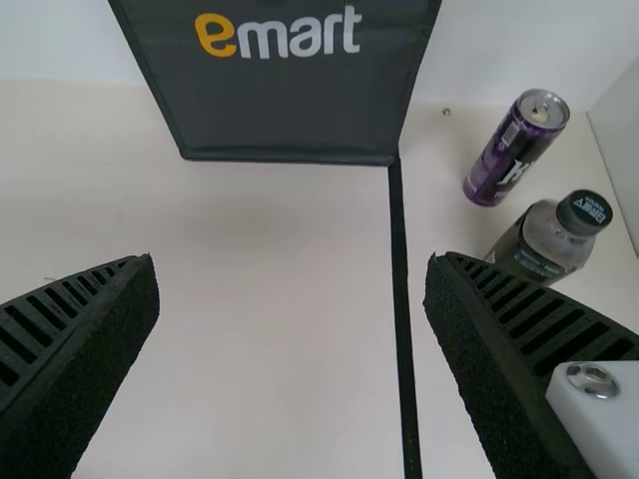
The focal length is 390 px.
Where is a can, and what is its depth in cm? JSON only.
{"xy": [537, 117], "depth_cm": 39.9}
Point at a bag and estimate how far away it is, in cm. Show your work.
Position in the image: (256, 80)
Edges: (147, 82), (413, 82)
Span in the image = 413 − 147 = 266 px
True span ≈ 28.6 cm
Distance from the camera = focal length × true span / span in the image = 390 × 28.6 / 266 = 41.9 cm
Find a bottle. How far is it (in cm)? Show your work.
Position in the image: (549, 243)
Edges: (526, 212), (583, 265)
Span in the image = √((583 − 526)² + (265 − 212)²) = 78 px
True span ≈ 7.0 cm
Distance from the camera = focal length × true span / span in the image = 390 × 7.0 / 78 = 35.0 cm
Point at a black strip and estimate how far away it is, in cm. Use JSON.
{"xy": [395, 190], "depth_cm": 53.0}
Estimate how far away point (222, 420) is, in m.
0.396
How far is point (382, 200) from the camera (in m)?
0.522
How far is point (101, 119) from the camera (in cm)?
56.3
